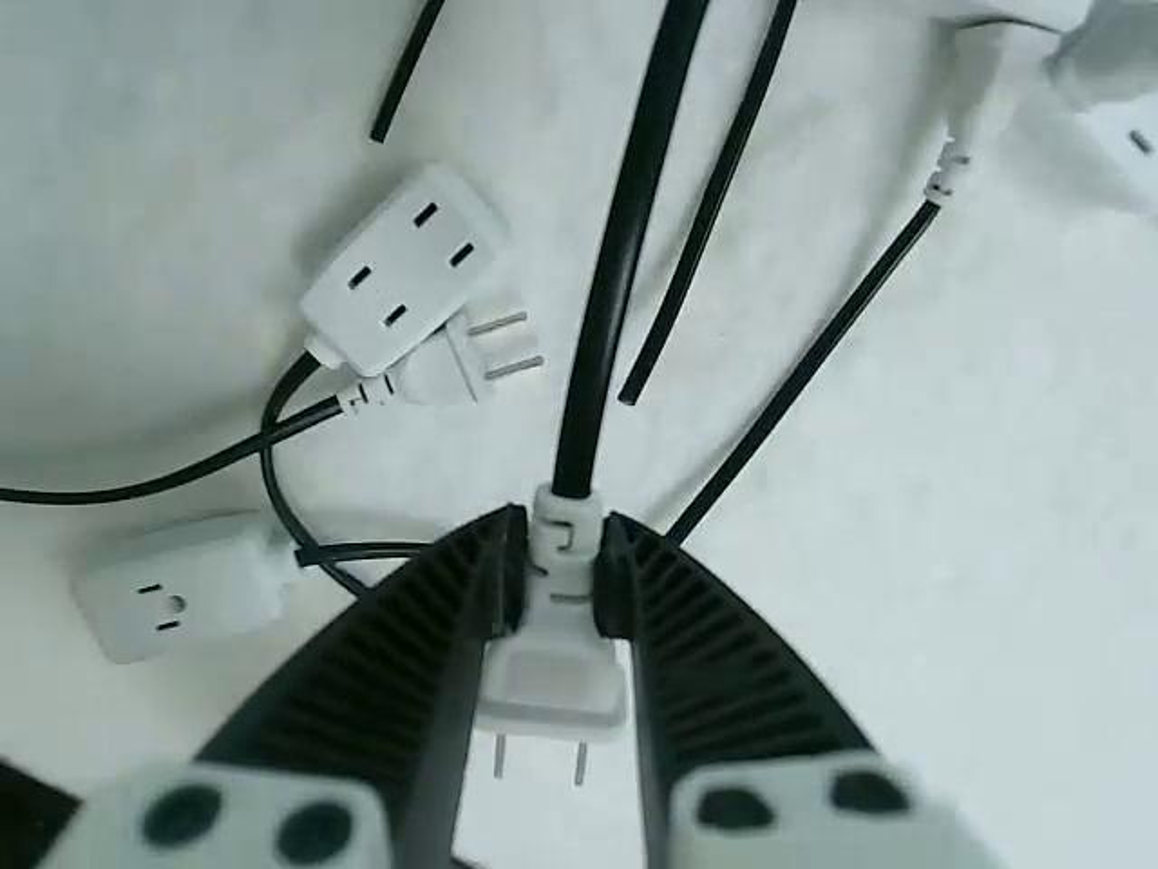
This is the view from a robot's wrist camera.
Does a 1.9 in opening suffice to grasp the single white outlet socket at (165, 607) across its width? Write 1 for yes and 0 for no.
1

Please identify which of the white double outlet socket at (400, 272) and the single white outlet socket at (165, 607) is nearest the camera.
white double outlet socket

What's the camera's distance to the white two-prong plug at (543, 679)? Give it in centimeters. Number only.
12.9

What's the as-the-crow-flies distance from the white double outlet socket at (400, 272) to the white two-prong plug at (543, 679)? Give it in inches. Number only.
4.0

